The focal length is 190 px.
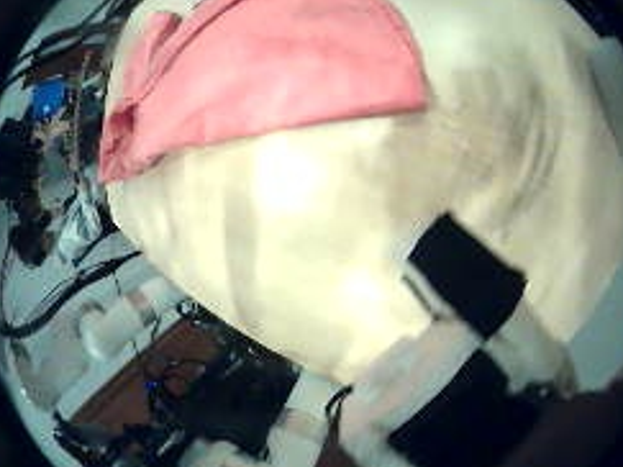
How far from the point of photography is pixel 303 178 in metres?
0.19

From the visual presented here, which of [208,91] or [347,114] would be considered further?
[208,91]

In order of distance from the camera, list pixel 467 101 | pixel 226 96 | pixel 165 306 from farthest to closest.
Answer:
pixel 165 306, pixel 226 96, pixel 467 101

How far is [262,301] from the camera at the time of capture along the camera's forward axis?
0.942 ft

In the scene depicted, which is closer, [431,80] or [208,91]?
[431,80]

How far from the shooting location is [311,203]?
19.5 cm

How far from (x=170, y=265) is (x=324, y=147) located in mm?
430

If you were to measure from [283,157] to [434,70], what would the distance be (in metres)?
0.16

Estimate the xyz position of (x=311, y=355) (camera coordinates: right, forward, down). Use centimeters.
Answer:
(-0.2, 29.6, 20.8)

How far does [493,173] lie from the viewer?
4.57 inches

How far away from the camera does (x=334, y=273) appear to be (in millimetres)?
214

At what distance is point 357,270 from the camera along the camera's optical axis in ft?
0.66

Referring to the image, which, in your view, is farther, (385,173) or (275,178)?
(275,178)

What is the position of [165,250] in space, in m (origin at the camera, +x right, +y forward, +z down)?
(-0.326, 0.371, 0.037)

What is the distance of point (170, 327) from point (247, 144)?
6.194 feet

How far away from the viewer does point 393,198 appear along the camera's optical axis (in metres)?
0.16

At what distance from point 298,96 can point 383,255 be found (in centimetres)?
17.3

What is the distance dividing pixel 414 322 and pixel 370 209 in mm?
145

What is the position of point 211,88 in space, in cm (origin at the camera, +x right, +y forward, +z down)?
(-12.0, 17.9, -17.1)

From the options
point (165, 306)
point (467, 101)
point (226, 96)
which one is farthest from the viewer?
point (165, 306)

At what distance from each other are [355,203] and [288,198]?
0.07 m

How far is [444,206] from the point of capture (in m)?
0.14

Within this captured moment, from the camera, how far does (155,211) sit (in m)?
0.34
